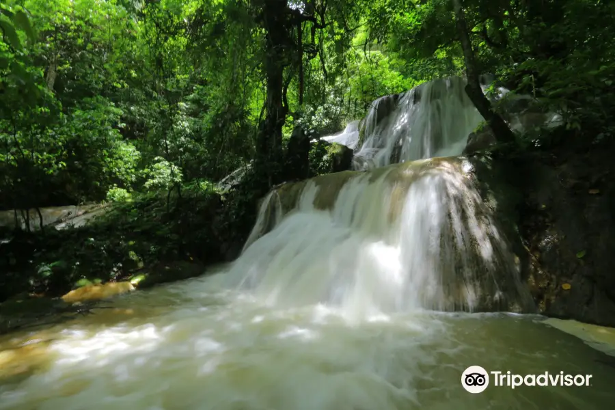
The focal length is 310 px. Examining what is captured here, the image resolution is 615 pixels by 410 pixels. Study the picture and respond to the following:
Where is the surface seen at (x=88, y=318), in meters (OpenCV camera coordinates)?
(-2.38, 1.24, 3.43)

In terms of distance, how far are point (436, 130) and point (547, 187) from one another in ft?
15.5

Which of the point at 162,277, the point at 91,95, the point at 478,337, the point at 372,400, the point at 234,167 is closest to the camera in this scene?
the point at 372,400

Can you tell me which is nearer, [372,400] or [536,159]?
[372,400]

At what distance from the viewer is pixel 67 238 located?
204 inches

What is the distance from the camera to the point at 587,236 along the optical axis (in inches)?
129

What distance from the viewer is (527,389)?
196 centimetres

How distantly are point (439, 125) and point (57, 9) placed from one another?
10.2 meters

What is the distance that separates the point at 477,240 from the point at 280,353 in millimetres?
2518

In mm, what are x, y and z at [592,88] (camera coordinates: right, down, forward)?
(3116, -1273, 3438)

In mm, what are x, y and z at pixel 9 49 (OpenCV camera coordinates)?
(-4532, -2367, 4793)

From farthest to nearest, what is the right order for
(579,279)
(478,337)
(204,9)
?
(204,9)
(579,279)
(478,337)

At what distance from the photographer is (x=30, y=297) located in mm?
4027

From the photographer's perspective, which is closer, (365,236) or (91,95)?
(365,236)

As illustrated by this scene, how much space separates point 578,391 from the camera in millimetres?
1927

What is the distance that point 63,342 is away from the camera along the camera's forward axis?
2.79 meters

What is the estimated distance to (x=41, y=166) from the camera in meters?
6.08

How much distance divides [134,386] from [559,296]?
3907 mm

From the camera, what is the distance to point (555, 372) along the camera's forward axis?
211cm

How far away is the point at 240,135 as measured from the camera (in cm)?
803

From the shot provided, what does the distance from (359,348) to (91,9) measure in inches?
409

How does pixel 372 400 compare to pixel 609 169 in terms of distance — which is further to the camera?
pixel 609 169

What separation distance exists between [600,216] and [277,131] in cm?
628
